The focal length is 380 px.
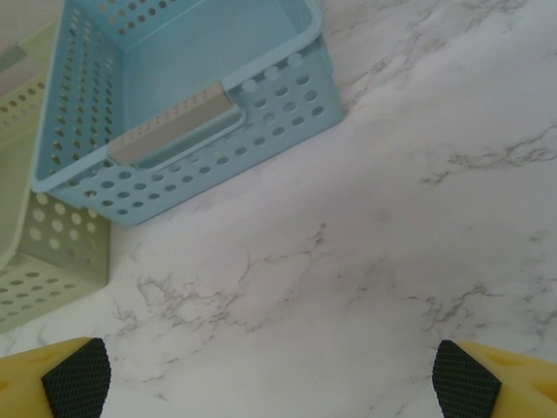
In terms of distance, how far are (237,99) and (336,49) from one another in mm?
134

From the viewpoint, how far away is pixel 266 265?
0.243 m

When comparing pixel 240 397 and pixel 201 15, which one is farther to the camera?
pixel 201 15

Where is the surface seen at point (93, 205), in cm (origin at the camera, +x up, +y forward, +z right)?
(0.3, 26.5, -13.0)

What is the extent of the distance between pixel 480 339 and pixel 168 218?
22.4 centimetres

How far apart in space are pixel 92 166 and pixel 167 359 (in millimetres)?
129

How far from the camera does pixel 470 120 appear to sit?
0.760 ft

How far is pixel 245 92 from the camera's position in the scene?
0.700ft

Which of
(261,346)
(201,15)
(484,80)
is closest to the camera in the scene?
(261,346)

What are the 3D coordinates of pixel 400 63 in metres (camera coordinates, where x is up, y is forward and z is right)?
(0.104, 0.275, 0.087)

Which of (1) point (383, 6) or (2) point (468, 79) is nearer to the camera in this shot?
(2) point (468, 79)

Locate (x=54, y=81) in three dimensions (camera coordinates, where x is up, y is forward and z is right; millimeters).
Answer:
(104, 308, -184)

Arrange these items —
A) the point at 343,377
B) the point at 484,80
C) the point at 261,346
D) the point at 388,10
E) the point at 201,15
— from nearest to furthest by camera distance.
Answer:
1. the point at 343,377
2. the point at 261,346
3. the point at 484,80
4. the point at 388,10
5. the point at 201,15

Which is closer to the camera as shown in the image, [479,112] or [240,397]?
[240,397]

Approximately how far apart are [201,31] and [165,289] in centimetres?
27.7

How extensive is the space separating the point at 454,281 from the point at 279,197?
0.121m

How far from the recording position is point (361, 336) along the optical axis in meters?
0.200

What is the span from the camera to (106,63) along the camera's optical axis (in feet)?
1.313

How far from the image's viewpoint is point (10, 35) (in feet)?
1.525

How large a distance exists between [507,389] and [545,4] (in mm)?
276

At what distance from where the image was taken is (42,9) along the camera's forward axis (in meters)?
0.449

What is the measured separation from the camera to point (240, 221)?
0.268 metres

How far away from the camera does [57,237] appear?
25.7cm
